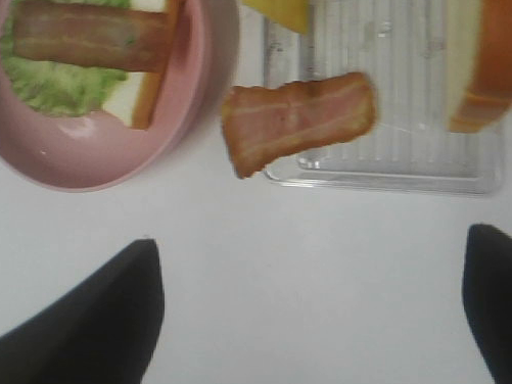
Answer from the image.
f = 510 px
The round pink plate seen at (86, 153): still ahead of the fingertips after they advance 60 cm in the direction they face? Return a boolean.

false

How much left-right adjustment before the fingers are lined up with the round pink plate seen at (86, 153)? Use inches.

left by 6.2

